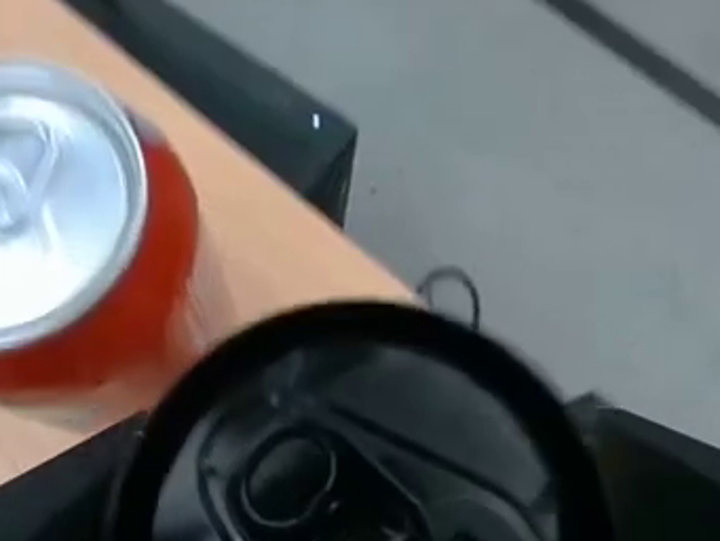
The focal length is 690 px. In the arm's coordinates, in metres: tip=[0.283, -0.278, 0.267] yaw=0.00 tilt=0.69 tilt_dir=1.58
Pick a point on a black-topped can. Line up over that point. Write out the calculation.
Black-topped can: at (360, 508)
Spot straight below the gripper: (387, 432)
Error right in the image ≈ -0.006 m
Error up in the image ≈ -0.014 m
Image right, in the arm's axes = (cos(yaw), sin(yaw)) = (cos(0.00), sin(0.00)) = (1.000, 0.000)
Image up, in the arm's axes = (-sin(yaw), cos(yaw)) = (0.000, 1.000)
Move = error right × image right + error up × image up = -0.006 × (1.000, 0.000) + (-0.014) × (0.000, 1.000) = (-0.006, -0.014) m
Target = tip + move = (0.283, -0.278) + (-0.006, -0.014) = (0.277, -0.292) m
Length of the move = √((-0.006)² + (-0.014)²) = 0.015 m
Lined up to begin with (within 0.02 m)? 0.015 < 0.02, so yes
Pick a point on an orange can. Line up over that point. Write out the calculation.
Orange can: at (11, 229)
Spot straight below the gripper: (387, 432)
Error right in the image ≈ -0.063 m
Error up in the image ≈ 0.033 m
Image right, in the arm's axes = (cos(yaw), sin(yaw)) = (cos(0.00), sin(0.00)) = (1.000, 0.000)
Image up, in the arm's axes = (-sin(yaw), cos(yaw)) = (0.000, 1.000)
Move = error right × image right + error up × image up = -0.063 × (1.000, 0.000) + 0.033 × (0.000, 1.000) = (-0.063, 0.033) m
Target = tip + move = (0.283, -0.278) + (-0.063, 0.033) = (0.220, -0.245) m
Length of the move = √((-0.063)² + 0.033²) = 0.071 m
Lined up to begin with (within 0.02 m)? 0.071 ≥ 0.02, so no
